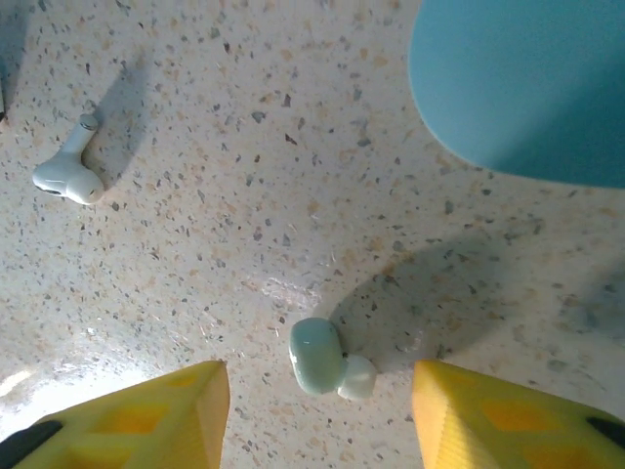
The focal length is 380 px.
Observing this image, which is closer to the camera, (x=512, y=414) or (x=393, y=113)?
(x=512, y=414)

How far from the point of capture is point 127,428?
2.81 inches

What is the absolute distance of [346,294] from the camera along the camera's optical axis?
0.353 ft

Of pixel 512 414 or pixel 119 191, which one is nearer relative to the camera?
pixel 512 414

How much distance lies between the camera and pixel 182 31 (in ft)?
0.37

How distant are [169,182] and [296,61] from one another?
58 mm

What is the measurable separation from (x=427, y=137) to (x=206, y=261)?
0.08 m

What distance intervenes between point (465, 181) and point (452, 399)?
4.7 centimetres

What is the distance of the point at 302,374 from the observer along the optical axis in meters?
0.10

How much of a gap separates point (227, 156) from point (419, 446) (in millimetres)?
101

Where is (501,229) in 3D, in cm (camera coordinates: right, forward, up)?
(4.3, 8.7, 0.2)

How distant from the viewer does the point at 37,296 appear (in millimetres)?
178

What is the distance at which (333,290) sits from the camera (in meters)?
0.11

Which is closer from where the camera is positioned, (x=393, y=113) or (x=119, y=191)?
(x=393, y=113)

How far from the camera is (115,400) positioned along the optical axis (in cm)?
7.1

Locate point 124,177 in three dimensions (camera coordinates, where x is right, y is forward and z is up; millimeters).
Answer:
(-67, 135, 22)

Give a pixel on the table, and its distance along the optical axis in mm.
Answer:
(245, 195), 115 mm

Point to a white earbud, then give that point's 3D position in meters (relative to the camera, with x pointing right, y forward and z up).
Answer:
(67, 176), at (-0.086, 0.133, 0.022)

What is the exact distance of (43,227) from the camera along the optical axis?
164mm
